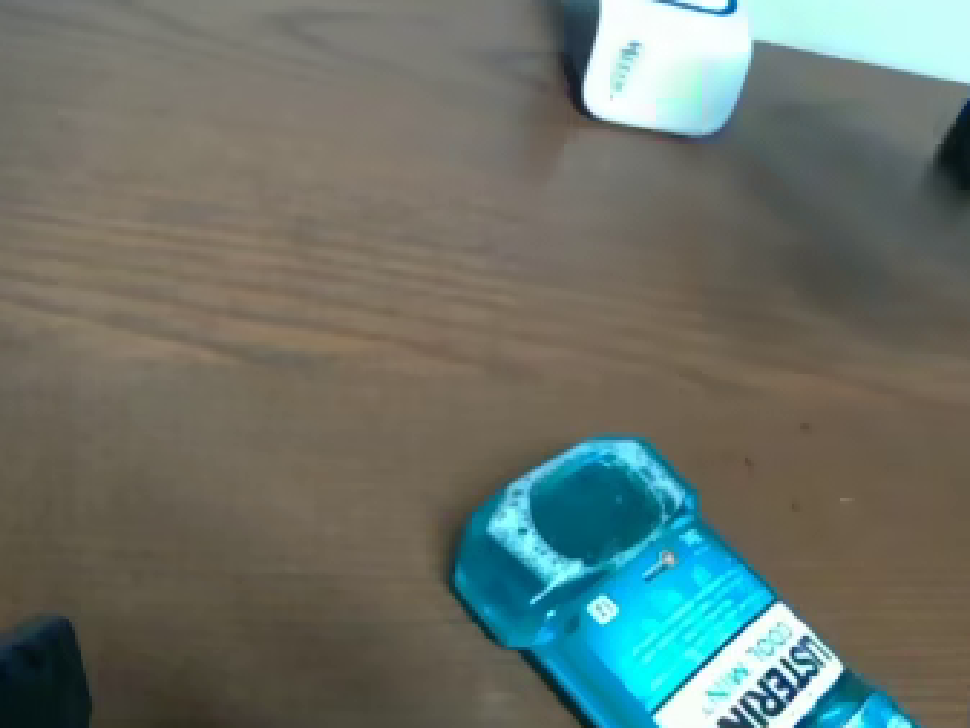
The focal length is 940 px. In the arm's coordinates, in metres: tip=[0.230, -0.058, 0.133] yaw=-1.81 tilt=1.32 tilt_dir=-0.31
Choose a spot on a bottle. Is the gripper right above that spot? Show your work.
Bottle: pixel (706, 683)
Going straight down, the gripper lands: below the picture
Offset right in the picture ≈ 0.082 m
Offset up in the picture ≈ 0.072 m
Picture right, in the arm's axes = (cos(yaw), sin(yaw)) = (cos(-1.81), sin(-1.81)) = (-0.237, -0.972)
Picture up, in the arm's axes = (-sin(yaw), cos(yaw)) = (0.972, -0.237)
Move = offset right * picture right + offset up * picture up = 0.082 * (-0.237, -0.972) + 0.072 * (0.972, -0.237) = (0.051, -0.097) m
New position = tip + move = (0.230, -0.058) + (0.051, -0.097) = (0.281, -0.155) m
Length of the move = sqrt(0.051^2 + (-0.097)^2) = 0.110 m
Lined up (within 0.02 m)? 0.110 >= 0.02, so no
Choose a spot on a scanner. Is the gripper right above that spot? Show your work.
Scanner: pixel (660, 56)
Going straight down, the gripper lands: below the picture
Offset right in the picture ≈ 0.099 m
Offset up in the picture ≈ 0.406 m
Picture right, in the arm's axes = (cos(yaw), sin(yaw)) = (cos(-1.81), sin(-1.81)) = (-0.237, -0.972)
Picture up, in the arm's axes = (-sin(yaw), cos(yaw)) = (0.972, -0.237)
Move = offset right * picture right + offset up * picture up = 0.099 * (-0.237, -0.972) + 0.406 * (0.972, -0.237) = (0.371, -0.192) m
New position = tip + move = (0.230, -0.058) + (0.371, -0.192) = (0.601, -0.250) m
Length of the move = sqrt(0.371^2 + (-0.192)^2) = 0.418 m
Lined up (within 0.02 m)? 0.418 >= 0.02, so no
